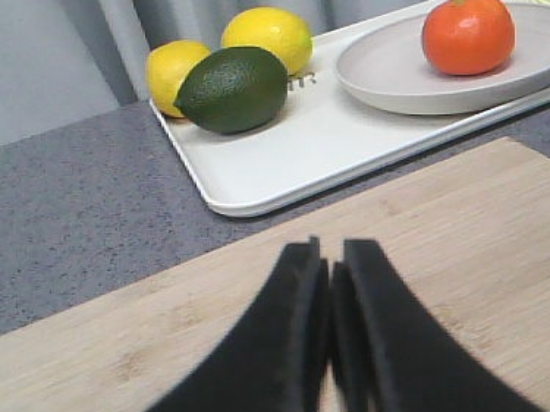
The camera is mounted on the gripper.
- range to point (x=531, y=128): 480 mm
- lens-to-point (x=242, y=343) distance: 85 mm
- farther one between point (x=342, y=22) and point (x=361, y=123): Point (x=342, y=22)
- camera range to point (x=473, y=115): 510 mm
- distance between point (x=473, y=115) and point (x=418, y=3): 298 mm
- point (x=393, y=98) camera distance: 517 mm
